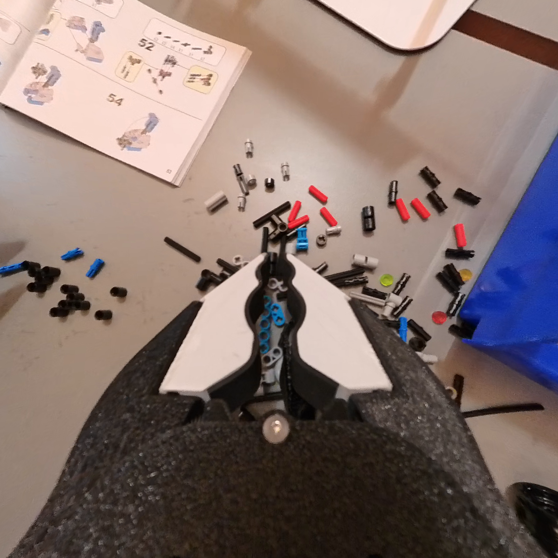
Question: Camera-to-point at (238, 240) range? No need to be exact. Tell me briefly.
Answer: 17 cm.

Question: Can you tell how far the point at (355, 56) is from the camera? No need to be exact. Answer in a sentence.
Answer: The point at (355, 56) sits about 18 cm away.

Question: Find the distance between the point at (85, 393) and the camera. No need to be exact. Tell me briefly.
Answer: 17 cm.

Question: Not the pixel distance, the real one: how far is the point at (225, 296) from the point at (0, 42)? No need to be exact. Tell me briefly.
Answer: roughly 31 cm

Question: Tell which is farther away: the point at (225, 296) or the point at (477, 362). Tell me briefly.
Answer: the point at (477, 362)

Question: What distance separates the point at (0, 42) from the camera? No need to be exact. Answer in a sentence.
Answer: The camera is 19 cm from the point at (0, 42).

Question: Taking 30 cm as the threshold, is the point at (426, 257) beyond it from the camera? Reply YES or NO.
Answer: NO

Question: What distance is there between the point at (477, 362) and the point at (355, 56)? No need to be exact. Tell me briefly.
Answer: Just about 24 cm.

